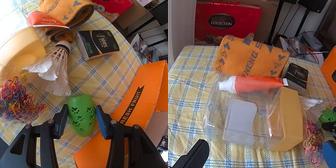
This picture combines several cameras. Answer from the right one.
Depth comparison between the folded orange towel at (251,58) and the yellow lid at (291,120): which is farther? The folded orange towel
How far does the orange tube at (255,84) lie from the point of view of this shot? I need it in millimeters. 218 mm
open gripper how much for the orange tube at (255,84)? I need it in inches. 0.9 in
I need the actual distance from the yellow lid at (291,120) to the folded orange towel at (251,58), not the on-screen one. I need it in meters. 0.139 m
